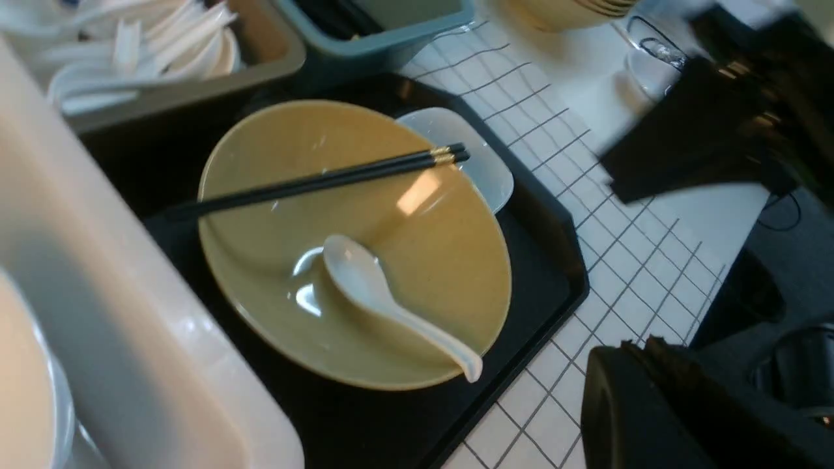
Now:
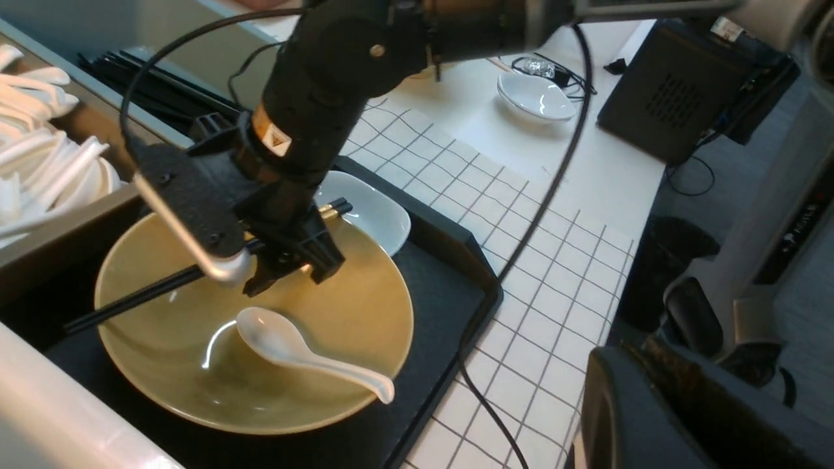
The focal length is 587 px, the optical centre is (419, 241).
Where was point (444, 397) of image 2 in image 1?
[512, 383]
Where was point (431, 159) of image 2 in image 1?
[540, 123]
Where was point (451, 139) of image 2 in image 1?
[564, 107]
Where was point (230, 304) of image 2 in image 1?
[322, 228]
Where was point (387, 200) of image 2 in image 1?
[492, 154]
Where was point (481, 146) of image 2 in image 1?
[593, 122]
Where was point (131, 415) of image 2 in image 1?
hidden
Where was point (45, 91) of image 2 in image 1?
out of view
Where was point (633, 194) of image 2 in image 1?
[734, 216]
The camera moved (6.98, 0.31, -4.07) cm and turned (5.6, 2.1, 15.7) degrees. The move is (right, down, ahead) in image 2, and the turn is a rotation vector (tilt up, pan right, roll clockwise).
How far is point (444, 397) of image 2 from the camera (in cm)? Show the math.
Match in image 1: (512, 383)
Lens distortion: small
Without the rotation = (512, 383) rotated by (-5.6, -2.1, -15.7) degrees = (536, 415)
Disparity in x = 536 - 444 = 92 px
Pixels from centre = 536 - 419 = 117 px
Depth = (focal length × move right - pixels from centre × move ahead) / disparity = (587 × 6.98 - 117 × (-4.07)) / 92 = (4097.26 - (-476.19)) / 92 = 4573.45 / 92 = 49.7 cm
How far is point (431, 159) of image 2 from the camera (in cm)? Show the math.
Match in image 1: (540, 123)
Lens distortion: small
Without the rotation = (540, 123) rotated by (-5.6, -2.1, -15.7) degrees = (488, 157)
Disparity in x = 488 - 431 = 57 px
Pixels from centre = 488 - 419 = 69 px
Depth = (focal length × move right - pixels from centre × move ahead) / disparity = (587 × 6.98 - 69 × (-4.07)) / 57 = (4097.26 - (-280.83)) / 57 = 4378.09 / 57 = 76.8 cm
